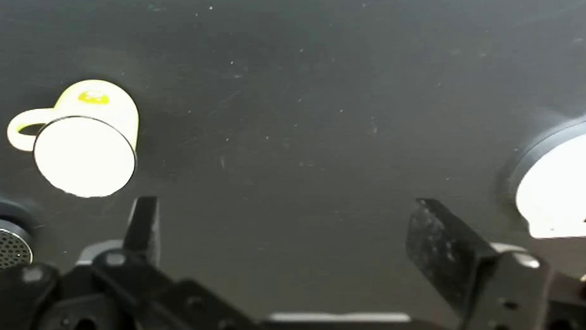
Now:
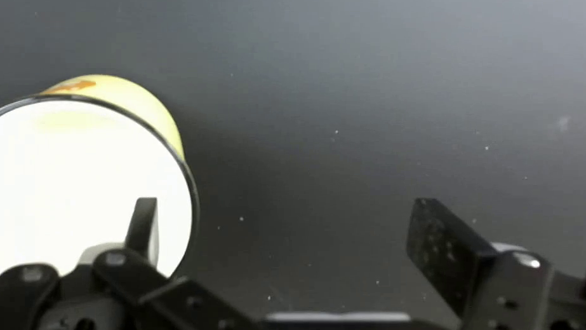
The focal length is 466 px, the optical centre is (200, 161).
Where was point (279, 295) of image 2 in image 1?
[238, 60]
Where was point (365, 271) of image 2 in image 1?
[293, 41]
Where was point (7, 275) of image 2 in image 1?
on the gripper
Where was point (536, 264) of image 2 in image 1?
on the gripper
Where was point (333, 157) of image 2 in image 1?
out of view
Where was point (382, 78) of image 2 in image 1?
out of view
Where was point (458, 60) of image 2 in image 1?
out of view
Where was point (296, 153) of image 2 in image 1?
out of view
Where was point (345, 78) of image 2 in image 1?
out of view
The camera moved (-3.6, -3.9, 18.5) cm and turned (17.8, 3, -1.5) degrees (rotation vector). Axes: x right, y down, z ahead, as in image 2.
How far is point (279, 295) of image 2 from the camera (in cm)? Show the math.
Same point in image 1: (238, 60)
Lens distortion: small
Without the rotation = (238, 60) rotated by (-17.8, -3, 1.5) degrees = (214, 207)
Shift in y = 207 - 295 = -88 px
Pixels from centre = 207 - 161 = 46 px
Depth = (focal length * move down - pixels from centre * move ahead) / shift = (466 * (-3.9) - 46 * 18.5) / (-88) = (-1817.4 - 851) / (-88) = -2668.4 / (-88) = 30.3 cm
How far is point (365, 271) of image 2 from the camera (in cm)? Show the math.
Same point in image 1: (293, 41)
Lens distortion: small
Without the rotation = (293, 41) rotated by (-17.8, -3, 1.5) degrees = (266, 191)
Shift in x = 266 - 365 = -99 px
Pixels from centre = 266 - 200 = 66 px
Depth = (focal length * move right - pixels from centre * move ahead) / shift = (466 * (-3.6) - 66 * 18.5) / (-99) = (-1677.6 - 1221) / (-99) = -2898.6 / (-99) = 29.3 cm
